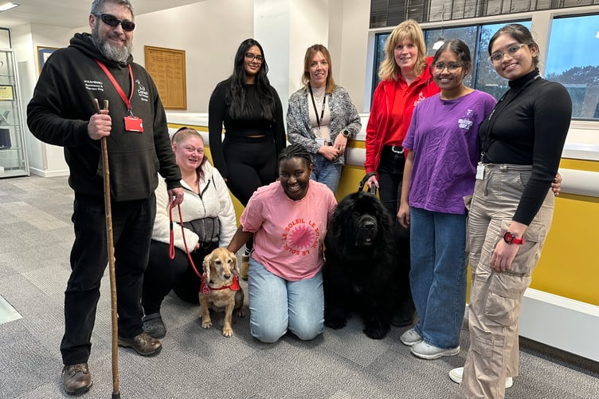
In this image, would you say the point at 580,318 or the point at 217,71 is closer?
the point at 580,318

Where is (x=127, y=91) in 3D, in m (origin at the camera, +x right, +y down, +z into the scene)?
(-0.72, -0.45, 1.70)

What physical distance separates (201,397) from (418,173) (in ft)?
4.73

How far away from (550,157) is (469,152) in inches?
20.3

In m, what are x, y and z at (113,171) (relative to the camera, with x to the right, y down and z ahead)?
(-0.75, -0.11, 1.64)

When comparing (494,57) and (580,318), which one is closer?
(494,57)

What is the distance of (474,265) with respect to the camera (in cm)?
165

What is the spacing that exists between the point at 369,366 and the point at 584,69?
7847mm

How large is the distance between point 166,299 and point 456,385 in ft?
6.03

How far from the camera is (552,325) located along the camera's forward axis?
210 centimetres

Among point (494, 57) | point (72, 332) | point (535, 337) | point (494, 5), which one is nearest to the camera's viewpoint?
point (494, 57)

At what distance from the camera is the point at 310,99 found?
106 inches

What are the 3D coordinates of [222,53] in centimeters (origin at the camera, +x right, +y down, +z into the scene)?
(-155, -294, 822)

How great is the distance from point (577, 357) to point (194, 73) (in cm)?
783

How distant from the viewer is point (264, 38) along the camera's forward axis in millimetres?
3506

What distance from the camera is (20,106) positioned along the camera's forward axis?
6871 mm

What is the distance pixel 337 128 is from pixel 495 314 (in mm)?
1572

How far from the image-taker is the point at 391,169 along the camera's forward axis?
2338mm

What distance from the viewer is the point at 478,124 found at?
179 cm

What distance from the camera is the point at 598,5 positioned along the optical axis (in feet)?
22.5

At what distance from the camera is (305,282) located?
2357mm

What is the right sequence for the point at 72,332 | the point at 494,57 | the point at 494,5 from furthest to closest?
the point at 494,5 > the point at 72,332 > the point at 494,57

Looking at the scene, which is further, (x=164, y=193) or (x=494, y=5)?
(x=494, y=5)
